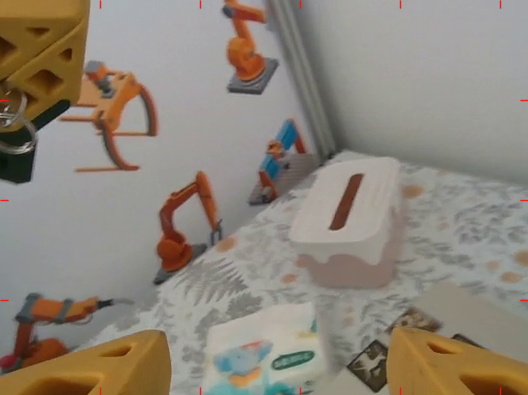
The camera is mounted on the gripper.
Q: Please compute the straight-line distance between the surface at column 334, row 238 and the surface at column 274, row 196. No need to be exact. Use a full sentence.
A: The distance separating the surface at column 334, row 238 and the surface at column 274, row 196 is roughly 16 in.
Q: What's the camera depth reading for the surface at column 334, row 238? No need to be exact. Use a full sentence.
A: From the lens, the surface at column 334, row 238 is about 20 in away.
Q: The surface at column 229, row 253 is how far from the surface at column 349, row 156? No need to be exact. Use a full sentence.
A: The estimated distance from the surface at column 229, row 253 to the surface at column 349, row 156 is 13 in.
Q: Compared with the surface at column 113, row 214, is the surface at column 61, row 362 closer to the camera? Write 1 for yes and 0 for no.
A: 1
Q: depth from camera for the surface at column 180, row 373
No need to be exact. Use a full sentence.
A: Relative to the camera, the surface at column 180, row 373 sits at a depth of 21 in.
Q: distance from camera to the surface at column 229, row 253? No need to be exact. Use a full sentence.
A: The camera is separated from the surface at column 229, row 253 by 29 in.
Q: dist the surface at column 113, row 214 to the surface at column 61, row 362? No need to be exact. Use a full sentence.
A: Taking depth into account, the surface at column 113, row 214 and the surface at column 61, row 362 are 27 in apart.
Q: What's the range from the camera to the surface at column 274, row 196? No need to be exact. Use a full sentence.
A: The surface at column 274, row 196 sits 36 in from the camera.
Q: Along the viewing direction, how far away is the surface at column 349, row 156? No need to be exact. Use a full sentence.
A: The depth at the surface at column 349, row 156 is 34 in.
